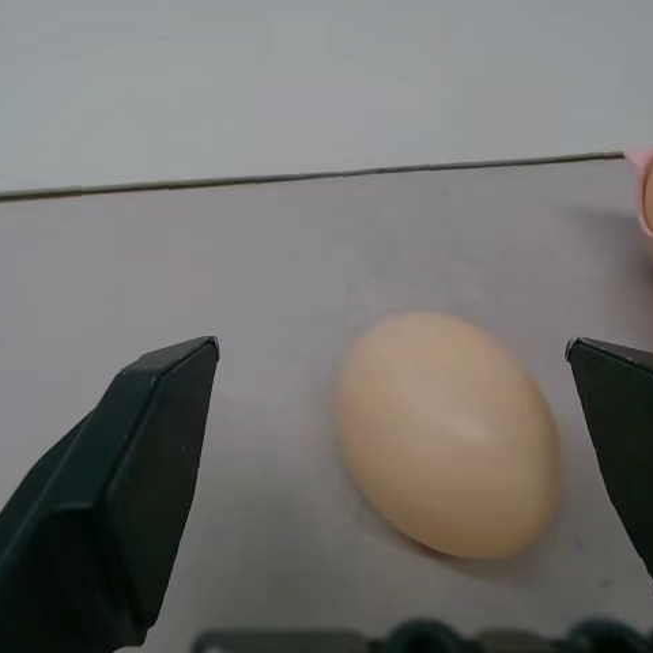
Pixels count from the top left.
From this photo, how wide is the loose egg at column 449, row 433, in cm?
3.7

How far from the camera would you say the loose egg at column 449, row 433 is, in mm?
88

